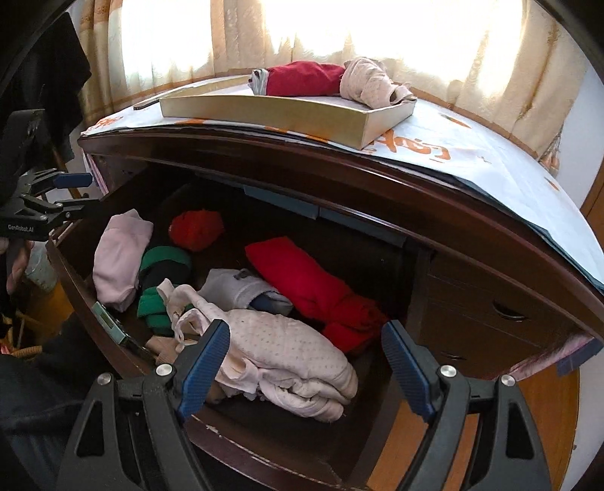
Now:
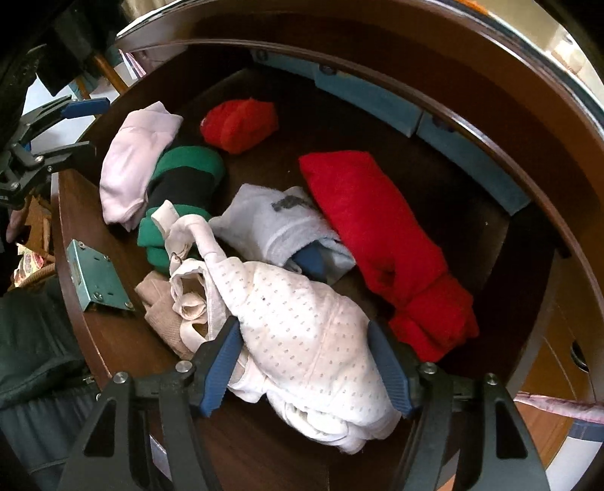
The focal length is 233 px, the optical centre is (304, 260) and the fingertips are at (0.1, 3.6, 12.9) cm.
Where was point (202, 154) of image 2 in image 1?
[177, 251]
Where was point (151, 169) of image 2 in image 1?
[138, 262]
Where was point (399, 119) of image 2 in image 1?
[305, 209]
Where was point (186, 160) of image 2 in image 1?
[167, 255]
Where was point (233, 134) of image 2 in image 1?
[194, 236]
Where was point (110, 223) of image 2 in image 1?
[107, 303]
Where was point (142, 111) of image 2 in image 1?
[122, 216]
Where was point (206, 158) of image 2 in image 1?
[180, 254]
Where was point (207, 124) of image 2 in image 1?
[173, 230]
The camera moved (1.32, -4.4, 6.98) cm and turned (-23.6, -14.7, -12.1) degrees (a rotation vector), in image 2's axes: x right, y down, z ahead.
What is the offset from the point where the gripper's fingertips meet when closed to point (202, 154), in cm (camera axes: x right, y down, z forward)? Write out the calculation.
In image 1: (177, 251)
Lens distortion: too large to triangulate
Depth by eye ≈ 15.2 cm
Right of the camera ≈ -7.8 cm
Down from the camera ≈ -8.1 cm
From the fingertips = (right, down, depth) - fingertips = (-7.8, -8.1, 15.2) - (0.1, 3.6, 12.9) = (-7.9, -11.7, 2.3) cm
Would closing now pinch that exact spot? no
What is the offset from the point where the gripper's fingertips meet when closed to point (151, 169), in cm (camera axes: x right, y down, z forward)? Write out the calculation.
In image 1: (138, 262)
Lens distortion: large, but it has little effect on this depth
Without the rotation = (138, 262) rotated by (23.6, 14.7, 12.1) degrees = (216, 138)
Disparity in x = 216 - 151 = 65 px
Pixels from centre = 216 - 304 = -88 px
Depth = (focal length × move right - pixels from centre × move ahead) / disparity = (233 × 1.32 - (-88) × 6.98) / 65 = (307.56 - (-614.24)) / 65 = 921.8 / 65 = 14.2 cm
Right of the camera ≈ -12.0 cm
Down from the camera ≈ -7.2 cm
From the fingertips = (right, down, depth) - fingertips = (-12.0, -7.2, 14.2) - (0.1, 3.6, 12.9) = (-12.1, -10.8, 1.3) cm
Would closing now pinch that exact spot? no
